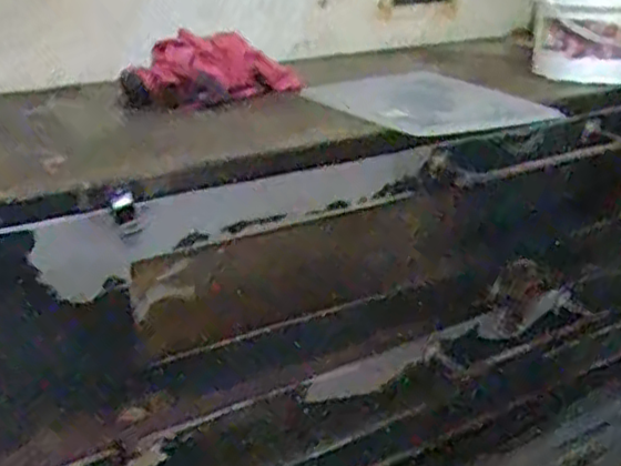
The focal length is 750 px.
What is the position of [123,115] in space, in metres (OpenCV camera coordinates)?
(-0.291, -0.182, 1.157)

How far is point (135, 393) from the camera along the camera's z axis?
101.5 cm

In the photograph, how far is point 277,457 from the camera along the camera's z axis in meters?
1.215

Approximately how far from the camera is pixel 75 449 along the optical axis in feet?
3.194

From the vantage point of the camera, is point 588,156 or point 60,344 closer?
point 60,344

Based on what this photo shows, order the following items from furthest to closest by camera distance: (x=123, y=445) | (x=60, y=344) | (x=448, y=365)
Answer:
1. (x=448, y=365)
2. (x=123, y=445)
3. (x=60, y=344)

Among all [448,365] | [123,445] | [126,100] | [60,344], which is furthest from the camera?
[448,365]

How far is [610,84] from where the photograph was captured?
4.497 feet

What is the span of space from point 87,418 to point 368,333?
46.5cm

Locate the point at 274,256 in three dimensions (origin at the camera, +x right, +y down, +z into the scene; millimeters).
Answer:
(-51, 34, 1061)

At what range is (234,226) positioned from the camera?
995mm

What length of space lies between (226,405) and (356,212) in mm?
350

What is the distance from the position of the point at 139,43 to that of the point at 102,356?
27.38 inches

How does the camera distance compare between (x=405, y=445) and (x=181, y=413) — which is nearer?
(x=181, y=413)

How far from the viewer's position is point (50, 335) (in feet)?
2.932

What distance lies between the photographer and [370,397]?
1.287m

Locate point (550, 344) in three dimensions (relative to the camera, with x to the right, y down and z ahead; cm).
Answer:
(48.1, 22.4, 150.3)

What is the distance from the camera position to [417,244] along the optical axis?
117.0 centimetres

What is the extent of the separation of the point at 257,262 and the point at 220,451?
1.036 feet

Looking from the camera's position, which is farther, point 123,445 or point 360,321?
point 360,321

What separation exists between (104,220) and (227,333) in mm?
269

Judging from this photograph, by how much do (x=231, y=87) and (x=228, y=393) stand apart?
0.492 meters

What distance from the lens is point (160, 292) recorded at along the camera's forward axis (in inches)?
38.08
